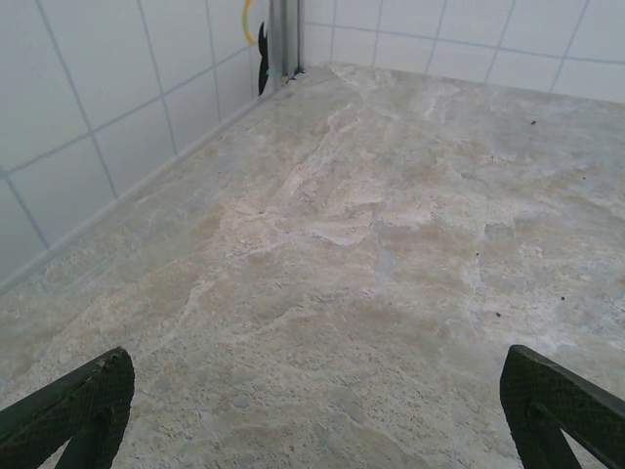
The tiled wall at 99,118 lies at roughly 11.7 inches from the camera.
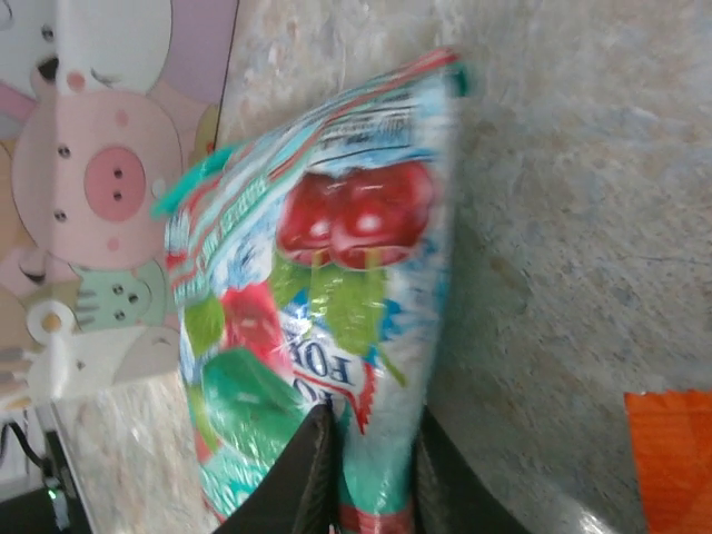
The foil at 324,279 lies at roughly 3.2 inches from the camera.
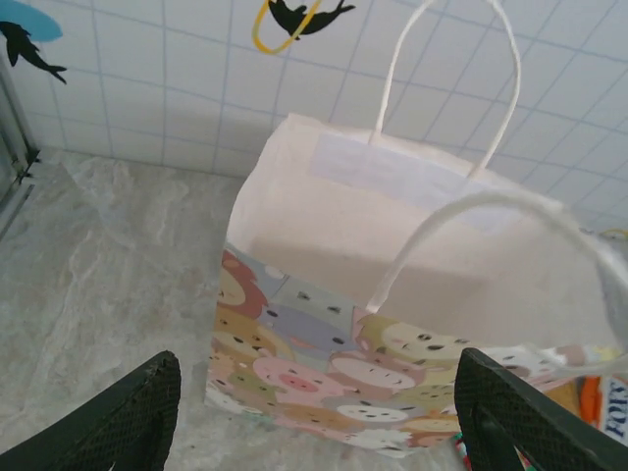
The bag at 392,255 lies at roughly 13.3 inches from the camera.
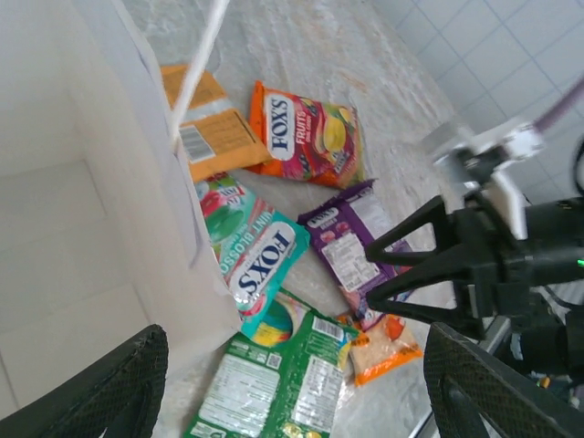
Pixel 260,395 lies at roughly 13.0 inches from the camera.
